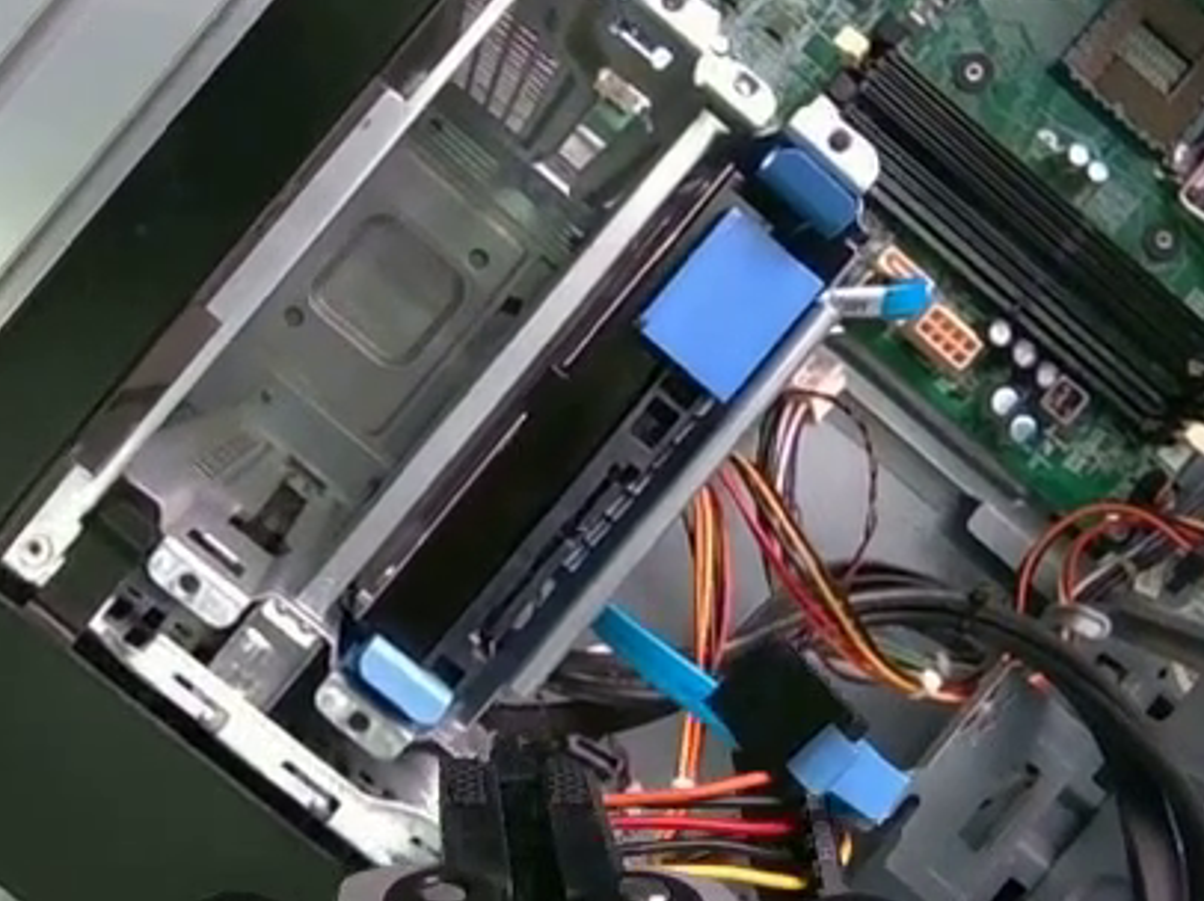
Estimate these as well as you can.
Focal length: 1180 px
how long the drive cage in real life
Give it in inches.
5.5 inches
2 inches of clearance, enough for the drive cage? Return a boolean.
false
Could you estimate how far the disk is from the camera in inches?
7.8 inches
